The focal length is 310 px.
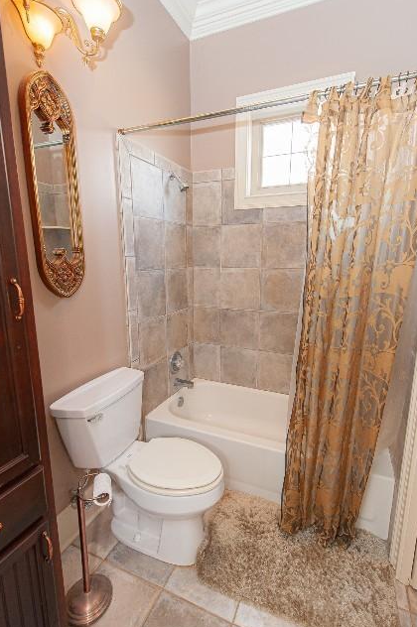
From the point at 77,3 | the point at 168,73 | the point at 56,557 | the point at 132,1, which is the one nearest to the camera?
the point at 56,557

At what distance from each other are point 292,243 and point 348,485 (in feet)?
4.58

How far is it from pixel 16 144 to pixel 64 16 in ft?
1.85

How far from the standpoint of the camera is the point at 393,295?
1.22m

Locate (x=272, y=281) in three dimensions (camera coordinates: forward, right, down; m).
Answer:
(2.11, 0.44, -0.22)

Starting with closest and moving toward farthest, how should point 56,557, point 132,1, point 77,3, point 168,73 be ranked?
point 56,557 → point 77,3 → point 132,1 → point 168,73

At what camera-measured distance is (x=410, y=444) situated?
3.99 feet

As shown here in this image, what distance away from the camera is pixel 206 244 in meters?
2.25

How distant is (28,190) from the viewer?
1.15 metres

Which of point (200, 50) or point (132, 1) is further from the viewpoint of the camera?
point (200, 50)

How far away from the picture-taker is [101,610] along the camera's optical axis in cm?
120

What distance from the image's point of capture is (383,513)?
1.49 metres

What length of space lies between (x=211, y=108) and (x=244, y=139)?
1.11ft

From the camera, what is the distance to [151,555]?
1433mm

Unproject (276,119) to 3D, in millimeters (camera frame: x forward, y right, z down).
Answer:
(2046, 449, -1280)

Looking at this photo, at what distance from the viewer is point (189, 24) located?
2007 millimetres

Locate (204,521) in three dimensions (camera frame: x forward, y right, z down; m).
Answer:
(1.60, -0.02, 1.08)

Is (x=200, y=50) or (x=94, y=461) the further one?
(x=200, y=50)

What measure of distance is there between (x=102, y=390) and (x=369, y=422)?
1.19 meters

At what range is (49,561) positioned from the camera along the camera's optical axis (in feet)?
3.04

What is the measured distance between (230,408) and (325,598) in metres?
1.24

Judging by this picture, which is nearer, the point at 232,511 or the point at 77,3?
the point at 77,3

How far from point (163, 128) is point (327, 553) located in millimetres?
2442
